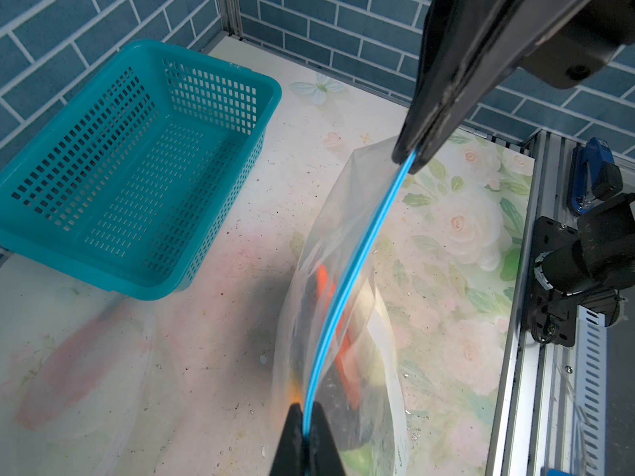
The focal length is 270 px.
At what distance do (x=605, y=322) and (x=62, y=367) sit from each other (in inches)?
30.73

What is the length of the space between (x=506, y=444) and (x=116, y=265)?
1.909 feet

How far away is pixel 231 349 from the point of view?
346 mm

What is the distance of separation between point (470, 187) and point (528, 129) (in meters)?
0.225

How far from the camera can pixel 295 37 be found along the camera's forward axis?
65.2cm

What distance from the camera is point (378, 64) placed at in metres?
0.627

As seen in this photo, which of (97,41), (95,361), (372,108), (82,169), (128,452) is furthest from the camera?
(372,108)

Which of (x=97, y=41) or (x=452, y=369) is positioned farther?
(x=97, y=41)

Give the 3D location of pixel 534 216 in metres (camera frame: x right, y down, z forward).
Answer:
(0.383, -0.033, 0.497)

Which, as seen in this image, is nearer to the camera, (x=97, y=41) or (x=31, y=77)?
(x=31, y=77)

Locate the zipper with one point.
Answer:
(349, 280)

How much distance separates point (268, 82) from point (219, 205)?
8.41 inches

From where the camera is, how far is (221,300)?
373 mm

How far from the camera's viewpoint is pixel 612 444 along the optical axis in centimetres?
34.9

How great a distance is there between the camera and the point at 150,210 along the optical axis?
16.52 inches

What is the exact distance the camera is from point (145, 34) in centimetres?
48.8

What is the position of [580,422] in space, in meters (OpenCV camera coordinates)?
(0.350, 0.229, 0.356)

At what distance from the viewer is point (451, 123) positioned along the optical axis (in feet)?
0.294
